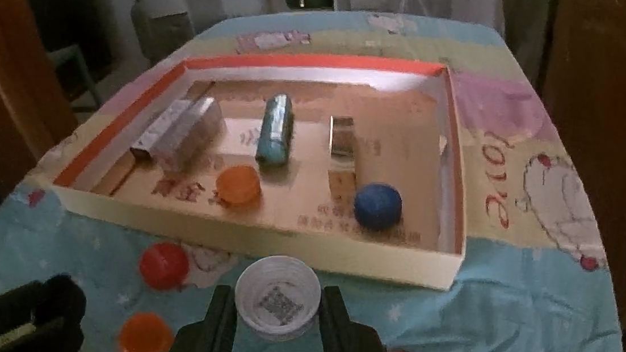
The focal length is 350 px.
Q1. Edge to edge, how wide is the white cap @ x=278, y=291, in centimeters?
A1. About 3.0 cm

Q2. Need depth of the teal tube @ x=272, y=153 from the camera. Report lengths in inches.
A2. About 10.1 in

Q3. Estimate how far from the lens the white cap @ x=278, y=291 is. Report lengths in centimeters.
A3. About 12.1 cm

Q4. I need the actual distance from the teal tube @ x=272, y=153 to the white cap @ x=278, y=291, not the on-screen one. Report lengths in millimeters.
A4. About 151 mm

